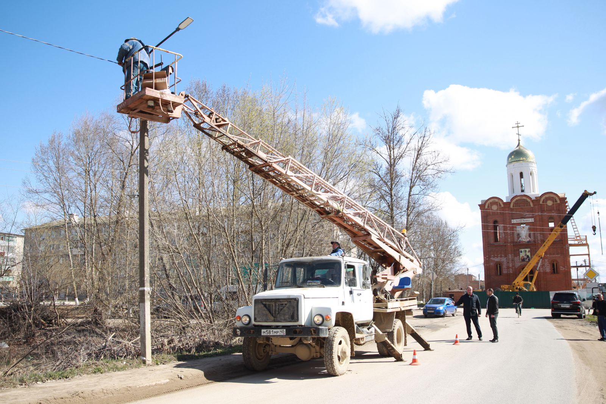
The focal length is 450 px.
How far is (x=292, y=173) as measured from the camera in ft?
37.3

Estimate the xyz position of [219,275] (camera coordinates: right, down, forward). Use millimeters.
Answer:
(-3084, 2687, 16469)

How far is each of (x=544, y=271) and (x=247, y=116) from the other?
44549 millimetres

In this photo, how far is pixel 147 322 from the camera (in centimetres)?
943

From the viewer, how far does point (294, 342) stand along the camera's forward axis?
923cm

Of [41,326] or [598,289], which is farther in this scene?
[598,289]

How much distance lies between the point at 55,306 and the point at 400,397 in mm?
13378

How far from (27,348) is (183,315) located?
14.8 feet

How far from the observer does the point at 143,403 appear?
717 cm

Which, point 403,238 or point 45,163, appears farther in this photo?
point 45,163

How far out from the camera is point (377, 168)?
28.2 m

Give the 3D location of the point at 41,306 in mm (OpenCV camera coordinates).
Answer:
(-8988, 3593, 15398)

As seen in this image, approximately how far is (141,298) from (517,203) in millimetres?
50898

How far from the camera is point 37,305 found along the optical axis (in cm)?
1533

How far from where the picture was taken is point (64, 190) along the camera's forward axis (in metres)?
26.3

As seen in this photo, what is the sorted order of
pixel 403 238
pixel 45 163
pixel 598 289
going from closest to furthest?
1. pixel 403 238
2. pixel 45 163
3. pixel 598 289

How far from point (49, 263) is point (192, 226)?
7.78m

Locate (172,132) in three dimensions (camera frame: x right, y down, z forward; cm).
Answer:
(-517, -274, 1769)

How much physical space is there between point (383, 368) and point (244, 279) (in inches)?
290

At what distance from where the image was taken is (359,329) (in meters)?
10.1

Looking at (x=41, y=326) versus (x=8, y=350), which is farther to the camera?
(x=41, y=326)

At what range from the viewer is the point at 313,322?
29.2 ft

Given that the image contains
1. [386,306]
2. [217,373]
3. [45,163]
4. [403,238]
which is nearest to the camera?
[217,373]
